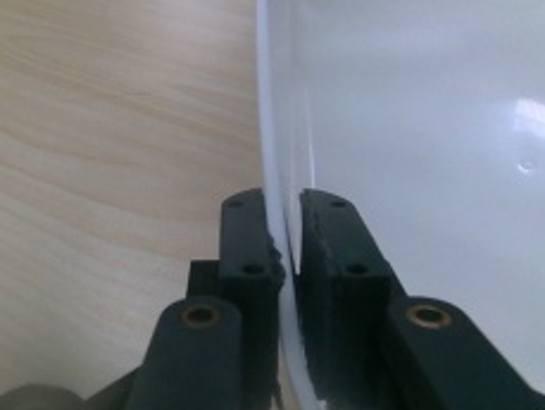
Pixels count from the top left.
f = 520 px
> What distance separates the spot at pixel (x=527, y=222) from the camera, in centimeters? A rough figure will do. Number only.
20
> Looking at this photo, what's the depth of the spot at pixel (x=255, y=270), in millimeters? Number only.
80
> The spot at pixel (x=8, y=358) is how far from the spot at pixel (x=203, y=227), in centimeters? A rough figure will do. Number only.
8
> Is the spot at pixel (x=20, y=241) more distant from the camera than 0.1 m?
Yes
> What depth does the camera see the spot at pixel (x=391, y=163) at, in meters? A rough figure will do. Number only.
0.21
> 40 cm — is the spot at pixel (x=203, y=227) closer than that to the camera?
Yes
